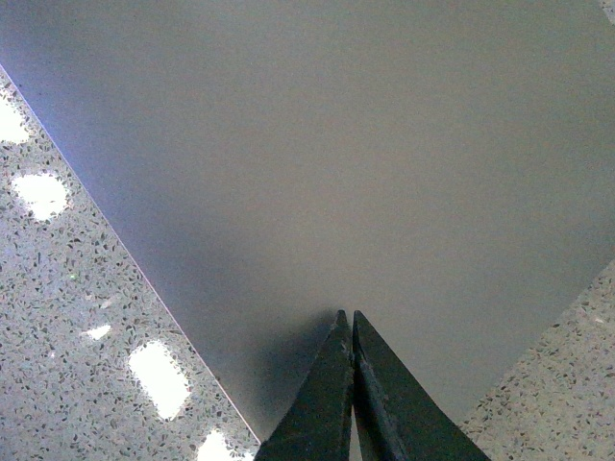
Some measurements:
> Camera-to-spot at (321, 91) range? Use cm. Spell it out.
twelve centimetres
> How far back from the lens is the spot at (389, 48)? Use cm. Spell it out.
thirteen centimetres
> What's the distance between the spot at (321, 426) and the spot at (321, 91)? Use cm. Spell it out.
nine centimetres
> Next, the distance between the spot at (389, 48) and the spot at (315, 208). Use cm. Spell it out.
six centimetres
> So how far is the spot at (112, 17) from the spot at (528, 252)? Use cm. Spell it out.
sixteen centimetres
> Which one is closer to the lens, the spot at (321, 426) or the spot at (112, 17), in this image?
the spot at (321, 426)
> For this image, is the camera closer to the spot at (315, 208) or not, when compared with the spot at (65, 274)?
yes
